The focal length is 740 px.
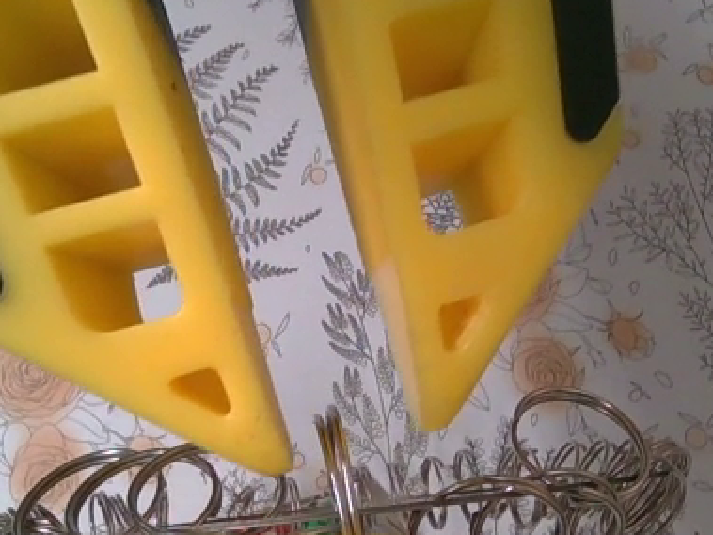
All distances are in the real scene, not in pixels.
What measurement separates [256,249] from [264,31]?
0.349 ft

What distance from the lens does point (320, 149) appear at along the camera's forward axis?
32.3 centimetres

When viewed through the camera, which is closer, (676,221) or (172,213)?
(172,213)

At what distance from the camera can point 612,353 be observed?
0.301 metres

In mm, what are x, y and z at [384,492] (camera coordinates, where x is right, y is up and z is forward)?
(11, -86, 280)

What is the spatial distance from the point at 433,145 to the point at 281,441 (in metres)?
0.035

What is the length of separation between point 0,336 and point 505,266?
5.0 cm

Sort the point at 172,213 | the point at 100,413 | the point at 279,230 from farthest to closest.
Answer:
1. the point at 279,230
2. the point at 100,413
3. the point at 172,213

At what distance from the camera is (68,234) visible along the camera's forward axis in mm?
69

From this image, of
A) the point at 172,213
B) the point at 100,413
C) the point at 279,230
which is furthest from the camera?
the point at 279,230

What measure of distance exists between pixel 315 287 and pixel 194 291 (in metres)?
0.233

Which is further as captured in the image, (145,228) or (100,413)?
(100,413)

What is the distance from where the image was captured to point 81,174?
0.259ft

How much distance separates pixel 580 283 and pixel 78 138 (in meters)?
0.269

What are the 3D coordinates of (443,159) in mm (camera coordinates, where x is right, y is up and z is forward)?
(9, 12, 79)

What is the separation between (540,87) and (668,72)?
1.014ft

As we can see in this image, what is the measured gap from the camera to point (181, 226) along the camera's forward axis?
0.070m

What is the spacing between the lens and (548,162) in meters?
0.074

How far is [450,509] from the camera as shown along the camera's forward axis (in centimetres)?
27.9

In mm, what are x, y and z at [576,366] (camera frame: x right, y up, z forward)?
(90, -40, 299)

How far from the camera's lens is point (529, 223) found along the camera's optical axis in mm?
75

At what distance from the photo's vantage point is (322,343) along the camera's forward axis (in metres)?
0.297

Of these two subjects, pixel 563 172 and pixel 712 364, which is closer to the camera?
pixel 563 172
